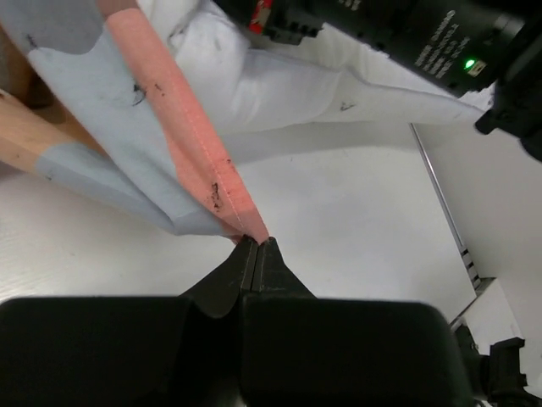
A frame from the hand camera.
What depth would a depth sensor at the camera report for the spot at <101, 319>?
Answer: 32 mm
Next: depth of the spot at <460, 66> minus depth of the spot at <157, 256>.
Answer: -151 mm
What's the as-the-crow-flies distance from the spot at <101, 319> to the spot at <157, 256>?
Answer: 310 mm
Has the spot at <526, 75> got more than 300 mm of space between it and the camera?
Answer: no
